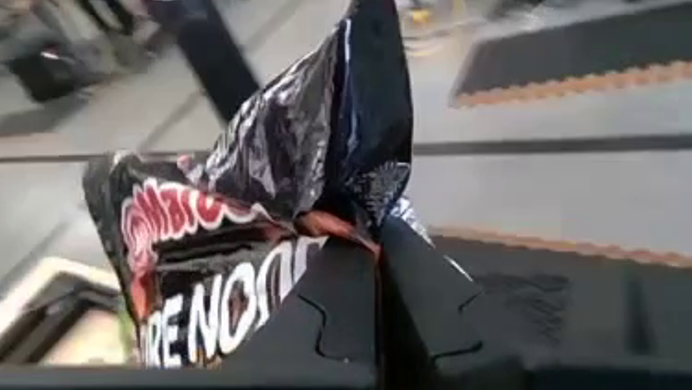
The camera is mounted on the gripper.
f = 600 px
I'm trying to figure out if the point at [680, 206] or the point at [425, 113] is closer to the camera. Which?
the point at [680, 206]
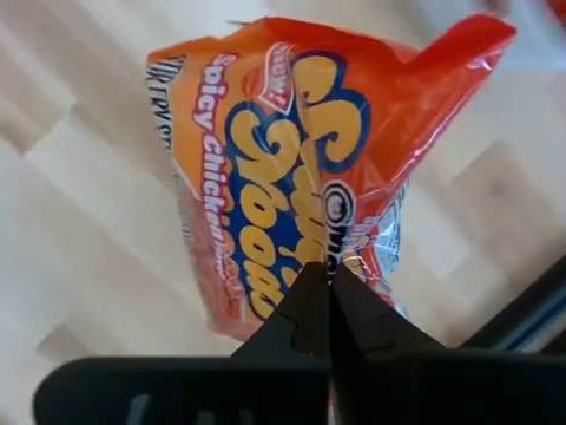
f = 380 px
I'm trying to figure out if the point at [116, 353] or the point at [99, 47] is closer to the camera. Which?
the point at [99, 47]
